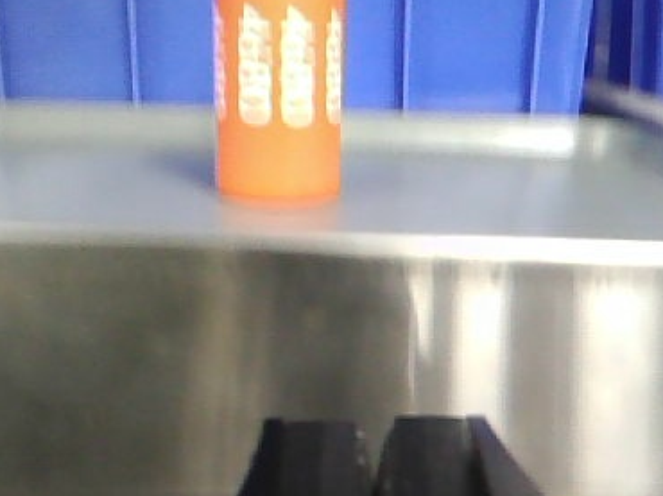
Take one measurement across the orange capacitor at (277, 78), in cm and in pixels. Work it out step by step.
Real span ≈ 4.4 cm
Edges: (215, 78), (341, 78)
Span in pixels = 341 - 215 = 126 px
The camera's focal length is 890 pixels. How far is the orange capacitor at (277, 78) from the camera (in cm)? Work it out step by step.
Depth = focal length * real span / span in pixels = 890 * 4.4 / 126 = 31.1 cm
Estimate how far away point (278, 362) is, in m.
0.218
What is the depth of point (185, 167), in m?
0.383
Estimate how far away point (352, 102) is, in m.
0.475
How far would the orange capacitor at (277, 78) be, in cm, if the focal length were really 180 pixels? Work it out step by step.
Depth = focal length * real span / span in pixels = 180 * 4.4 / 126 = 6.3 cm
